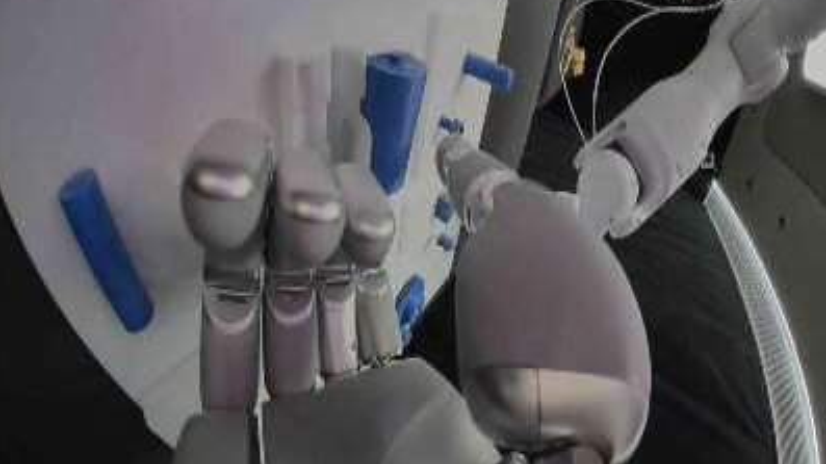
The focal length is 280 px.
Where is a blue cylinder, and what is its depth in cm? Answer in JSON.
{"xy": [394, 82], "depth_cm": 12.8}
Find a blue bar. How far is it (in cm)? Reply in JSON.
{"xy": [502, 78], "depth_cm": 21.2}
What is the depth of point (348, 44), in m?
0.13
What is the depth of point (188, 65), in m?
0.08
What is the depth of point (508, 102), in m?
0.42
